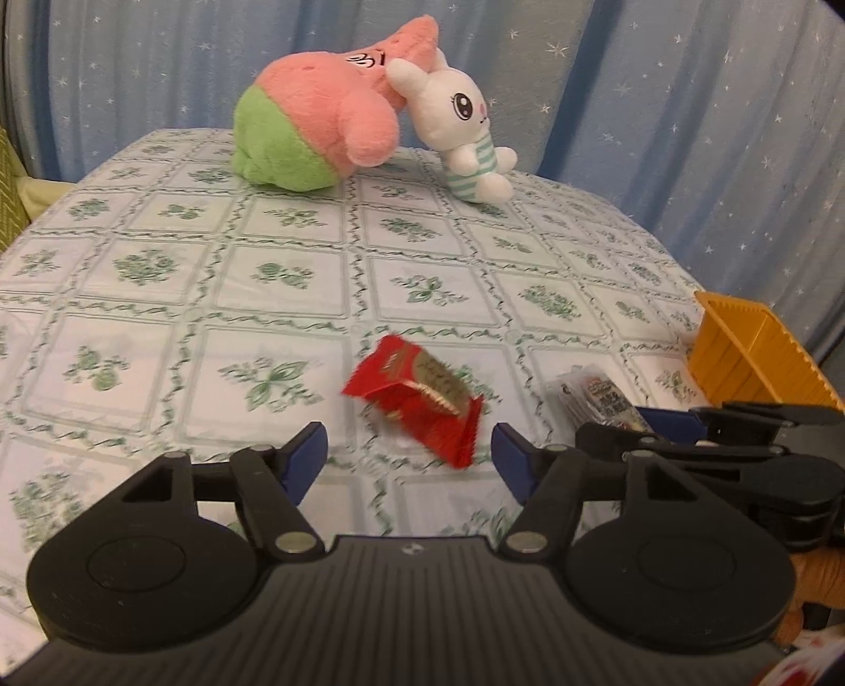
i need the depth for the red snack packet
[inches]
Depth: 6.8 in.

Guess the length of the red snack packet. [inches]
My estimate is 2.4 in.

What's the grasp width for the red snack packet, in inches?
My estimate is 1.4 in.

